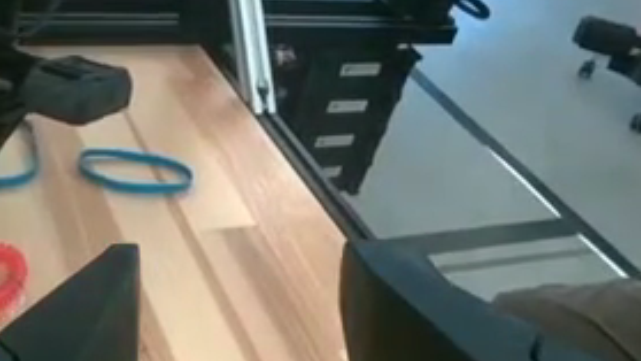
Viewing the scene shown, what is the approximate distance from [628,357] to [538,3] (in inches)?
138.59

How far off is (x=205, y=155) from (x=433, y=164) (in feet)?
6.08

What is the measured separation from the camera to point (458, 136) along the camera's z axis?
8.241ft

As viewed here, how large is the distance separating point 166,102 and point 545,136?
2293 mm

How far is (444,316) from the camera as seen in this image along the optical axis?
84mm

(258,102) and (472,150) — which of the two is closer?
(258,102)

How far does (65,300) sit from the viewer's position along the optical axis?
80 mm

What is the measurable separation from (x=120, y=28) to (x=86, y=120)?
0.29 m

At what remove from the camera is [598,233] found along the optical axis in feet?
7.44

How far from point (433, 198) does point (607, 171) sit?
0.74 meters

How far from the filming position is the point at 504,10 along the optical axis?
361.1cm

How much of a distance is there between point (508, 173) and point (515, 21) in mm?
1353

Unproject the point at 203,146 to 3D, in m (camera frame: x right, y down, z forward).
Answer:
(-0.084, -0.024, 0.521)

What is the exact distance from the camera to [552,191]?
2383 mm

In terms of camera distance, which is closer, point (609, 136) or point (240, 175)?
point (240, 175)

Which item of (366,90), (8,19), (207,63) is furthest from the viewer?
(366,90)

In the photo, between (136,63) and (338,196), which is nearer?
(338,196)

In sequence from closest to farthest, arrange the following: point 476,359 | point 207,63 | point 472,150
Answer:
point 476,359 → point 207,63 → point 472,150

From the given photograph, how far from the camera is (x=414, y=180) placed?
2222mm

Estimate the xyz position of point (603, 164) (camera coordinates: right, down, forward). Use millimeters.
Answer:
(896, -58, 2620)

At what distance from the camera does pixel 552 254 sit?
211.8 cm

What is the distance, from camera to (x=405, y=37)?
2.456 ft

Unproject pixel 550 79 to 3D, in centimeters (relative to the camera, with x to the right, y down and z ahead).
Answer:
(87.0, -39.8, 308.1)
